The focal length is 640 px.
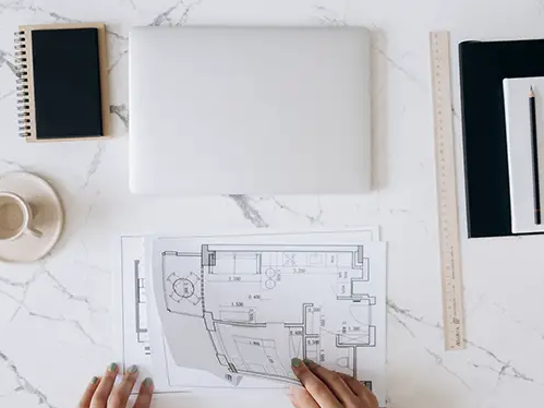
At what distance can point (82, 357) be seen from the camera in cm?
98

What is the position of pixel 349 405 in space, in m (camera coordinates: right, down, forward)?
(0.11, 0.29, 0.91)

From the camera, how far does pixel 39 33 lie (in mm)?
946

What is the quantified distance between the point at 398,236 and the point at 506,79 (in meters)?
0.28

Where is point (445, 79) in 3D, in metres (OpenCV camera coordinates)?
(0.26, -0.19, 0.95)

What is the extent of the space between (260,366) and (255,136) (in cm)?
34

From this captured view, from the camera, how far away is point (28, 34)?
3.12ft

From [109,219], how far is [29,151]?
0.16 meters

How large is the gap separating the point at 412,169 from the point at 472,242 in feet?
0.47

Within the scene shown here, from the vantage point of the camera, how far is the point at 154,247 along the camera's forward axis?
963mm

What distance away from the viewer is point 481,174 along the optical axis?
3.05ft

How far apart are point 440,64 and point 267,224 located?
353mm

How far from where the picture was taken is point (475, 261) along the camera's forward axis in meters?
0.95

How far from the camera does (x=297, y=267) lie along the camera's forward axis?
0.96 meters

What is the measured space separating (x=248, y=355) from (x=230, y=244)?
0.17 metres

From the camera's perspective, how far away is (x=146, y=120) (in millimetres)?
919

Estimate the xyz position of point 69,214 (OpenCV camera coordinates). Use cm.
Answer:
(-31, 2, 98)

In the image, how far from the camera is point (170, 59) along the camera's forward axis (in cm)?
92
